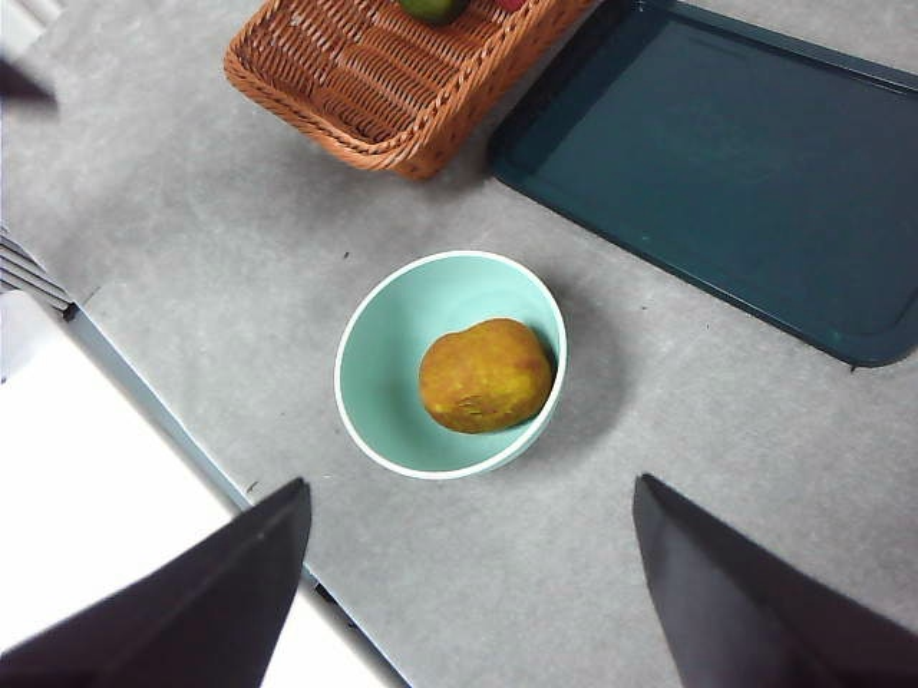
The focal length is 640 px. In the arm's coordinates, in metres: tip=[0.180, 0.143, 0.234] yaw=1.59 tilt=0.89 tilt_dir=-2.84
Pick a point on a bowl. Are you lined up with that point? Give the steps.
Bowl: pixel (445, 293)
Going straight down, the gripper lands at: (618, 603)
Gap right in the picture ~ -0.076 m
Gap up in the picture ~ 0.161 m
Picture right, in the arm's axes = (cos(yaw), sin(yaw)) = (cos(1.59), sin(1.59)) = (-0.019, 1.000)
Picture up, in the arm's axes = (-sin(yaw), cos(yaw)) = (-1.000, -0.019)
Move = gap right * picture right + gap up * picture up = -0.076 * (-0.019, 1.000) + 0.161 * (-1.000, -0.019) = (-0.160, -0.079) m
Goal = tip + move = (0.180, 0.143) + (-0.160, -0.079) = (0.020, 0.064) m
Distance to move = sqrt((-0.160)**2 + (-0.079)**2) = 0.178 m
Lined up (within 0.02 m)? 0.178 >= 0.02, so no
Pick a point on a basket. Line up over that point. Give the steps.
Basket: pixel (390, 89)
Going straight down, the gripper lands at: (618, 603)
Gap right in the picture ~ -0.121 m
Gap up in the picture ~ 0.338 m
Picture right, in the arm's axes = (cos(yaw), sin(yaw)) = (cos(1.59), sin(1.59)) = (-0.019, 1.000)
Picture up, in the arm's axes = (-sin(yaw), cos(yaw)) = (-1.000, -0.019)
Move = gap right * picture right + gap up * picture up = -0.121 * (-0.019, 1.000) + 0.338 * (-1.000, -0.019) = (-0.336, -0.127) m
Goal = tip + move = (0.180, 0.143) + (-0.336, -0.127) = (-0.156, 0.016) m
Distance to move = sqrt((-0.336)**2 + (-0.127)**2) = 0.359 m
Already lined up (within 0.02 m)? 0.359 >= 0.02, so no
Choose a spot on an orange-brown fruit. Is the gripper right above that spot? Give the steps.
Orange-brown fruit: pixel (485, 373)
Going straight down, the gripper lands at: (618, 603)
Gap right in the picture ~ -0.047 m
Gap up in the picture ~ 0.101 m
Picture right, in the arm's axes = (cos(yaw), sin(yaw)) = (cos(1.59), sin(1.59)) = (-0.019, 1.000)
Picture up, in the arm's axes = (-sin(yaw), cos(yaw)) = (-1.000, -0.019)
Move = gap right * picture right + gap up * picture up = -0.047 * (-0.019, 1.000) + 0.101 * (-1.000, -0.019) = (-0.100, -0.049) m
Goal = tip + move = (0.180, 0.143) + (-0.100, -0.049) = (0.080, 0.094) m
Distance to move = sqrt((-0.100)**2 + (-0.049)**2) = 0.111 m
Lined up (within 0.02 m)? 0.111 >= 0.02, so no
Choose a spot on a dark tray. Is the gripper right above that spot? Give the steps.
Dark tray: pixel (740, 154)
Going straight down, the gripper lands at: (618, 603)
Gap right in the picture ~ 0.094 m
Gap up in the picture ~ 0.234 m
Picture right, in the arm's axes = (cos(yaw), sin(yaw)) = (cos(1.59), sin(1.59)) = (-0.019, 1.000)
Picture up, in the arm's axes = (-sin(yaw), cos(yaw)) = (-1.000, -0.019)
Move = gap right * picture right + gap up * picture up = 0.094 * (-0.019, 1.000) + 0.234 * (-1.000, -0.019) = (-0.236, 0.090) m
Goal = tip + move = (0.180, 0.143) + (-0.236, 0.090) = (-0.056, 0.233) m
Distance to move = sqrt((-0.236)**2 + 0.090**2) = 0.253 m
Lined up (within 0.02 m)? 0.253 >= 0.02, so no
